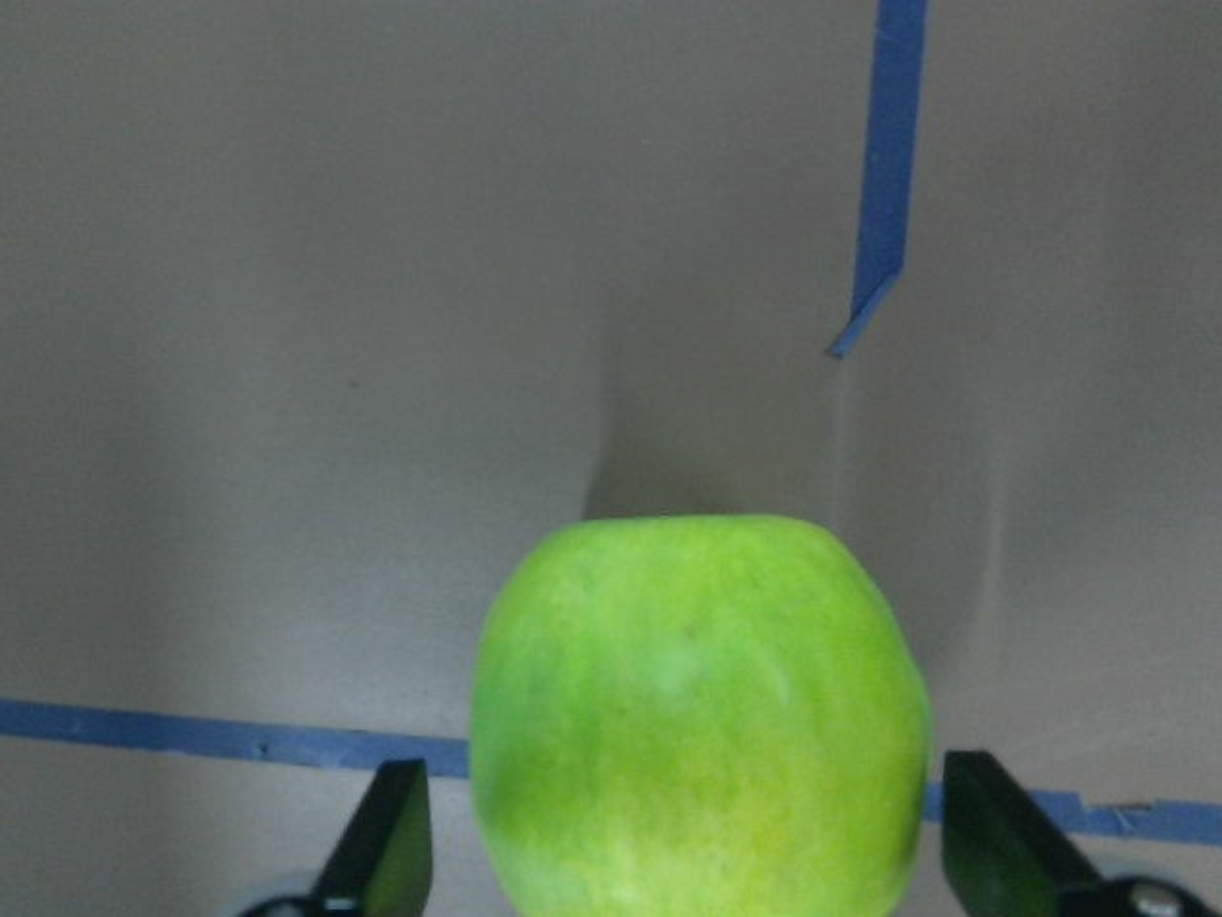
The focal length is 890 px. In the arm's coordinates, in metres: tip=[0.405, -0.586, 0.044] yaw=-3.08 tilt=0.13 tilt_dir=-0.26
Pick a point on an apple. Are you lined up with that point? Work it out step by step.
Apple: at (701, 717)
Going straight down, the gripper lands at: (680, 778)
Offset right in the picture ≈ 0.004 m
Offset up in the picture ≈ 0.020 m
Picture right, in the arm's axes = (cos(yaw), sin(yaw)) = (cos(-3.08), sin(-3.08)) = (-0.998, -0.062)
Picture up, in the arm's axes = (-sin(yaw), cos(yaw)) = (0.062, -0.998)
Move = offset right × picture right + offset up × picture up = 0.004 × (-0.998, -0.062) + 0.020 × (0.062, -0.998) = (-0.003, -0.020) m
Target = tip + move = (0.405, -0.586) + (-0.003, -0.020) = (0.402, -0.606) m
Distance to move = √((-0.003)² + (-0.020)²) = 0.02022 m
Lined up (within 0.02 m)? 0.02022 ≥ 0.02, so no
